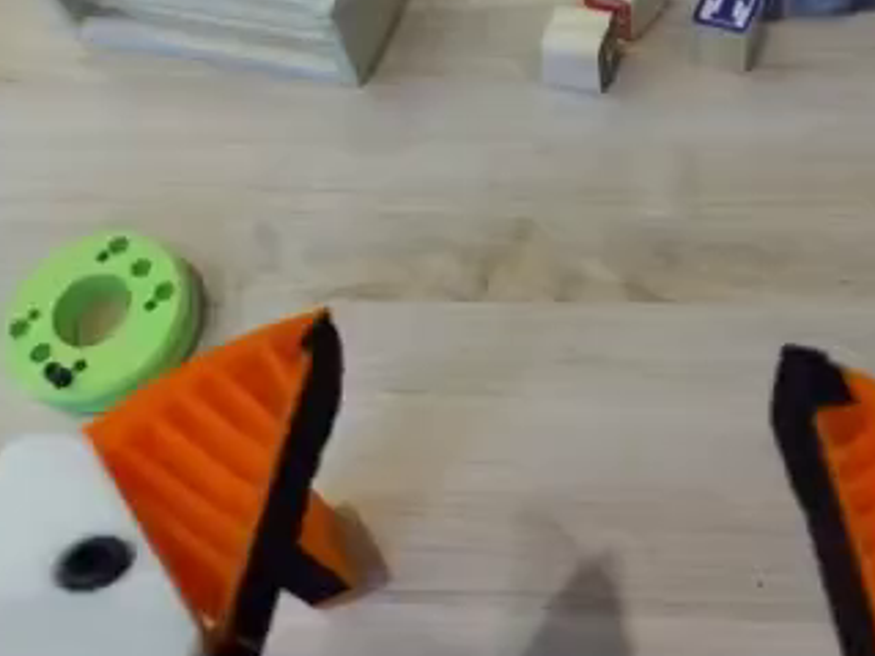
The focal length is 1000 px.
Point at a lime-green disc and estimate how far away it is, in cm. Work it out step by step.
Pixel: (102, 325)
Endpoints: (13, 373), (186, 263)
Size in pixels = sqrt((186 - 13)^2 + (373 - 263)^2) = 205 px
True size: about 9.0 cm
Depth = focal length * true size / size in pixels = 1000 * 9.0 / 205 = 43.9 cm
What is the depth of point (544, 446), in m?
0.43
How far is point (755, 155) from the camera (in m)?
0.48
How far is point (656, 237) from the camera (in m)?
0.47
